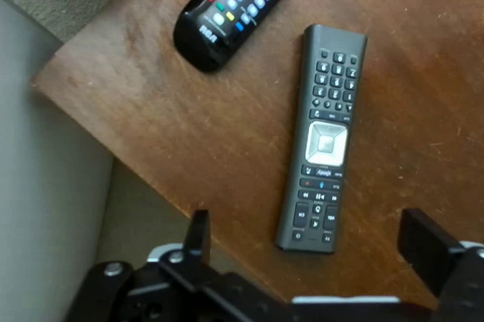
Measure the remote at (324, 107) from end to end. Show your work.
Physical span ≈ 17.8 cm
Edge pixels: (304, 250), (336, 29)
Apparent span = √((336 - 304)² + (250 - 29)²) = 223 px
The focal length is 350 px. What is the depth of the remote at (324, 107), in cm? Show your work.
Depth = focal length · physical span / apparent span = 350 · 17.8 / 223 = 27.9 cm
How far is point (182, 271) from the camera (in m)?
0.11
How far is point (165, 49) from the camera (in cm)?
27.5
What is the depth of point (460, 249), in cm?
12.4
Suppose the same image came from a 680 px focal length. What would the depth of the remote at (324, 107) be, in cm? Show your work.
Depth = focal length · physical span / apparent span = 680 · 17.8 / 223 = 54.3 cm
